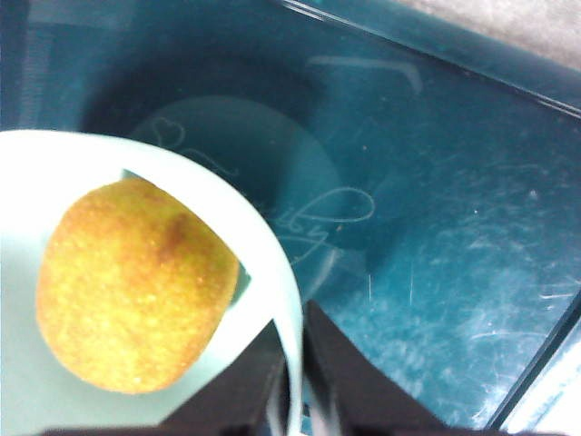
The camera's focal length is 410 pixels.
Check whether the orange-brown fruit at [132, 286] lies at a greater depth than the point at [483, 170].
1: Yes 2: No
Answer:
2
Depth reading at the point at [444, 189]?
1: 8.9cm 2: 13.4cm 3: 20.0cm 4: 6.0cm
Answer:
2
What distance is the point at [83, 74] from the camera at?
1: 14.0cm 2: 33.2cm 3: 21.6cm 4: 51.1cm
Answer:
1
Work out how much farther the point at [277, 83] lies from the camera than the point at [91, 223] does.
1: 4.0cm 2: 2.1cm 3: 7.9cm 4: 1.0cm
Answer:
2
What depth would a depth sensor at the camera report for the point at [534, 368]?
1: 8.7cm 2: 14.8cm
Answer:
2
What's the distance to the point at [430, 146] from the camera position?
1: 8.5cm 2: 13.0cm
Answer:
2
